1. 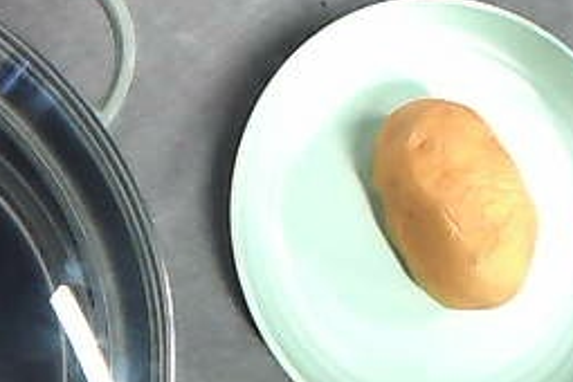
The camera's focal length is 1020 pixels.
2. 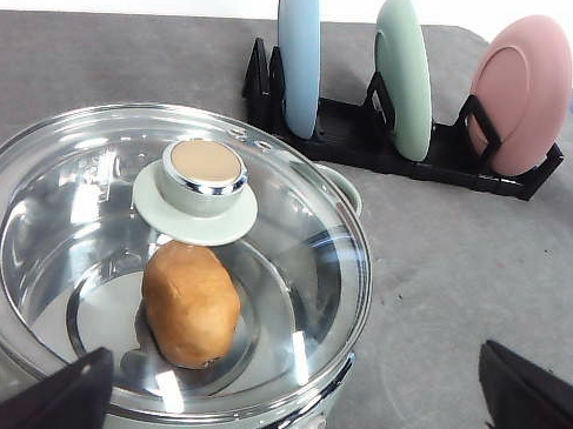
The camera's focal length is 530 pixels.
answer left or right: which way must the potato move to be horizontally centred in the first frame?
left

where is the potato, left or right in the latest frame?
left

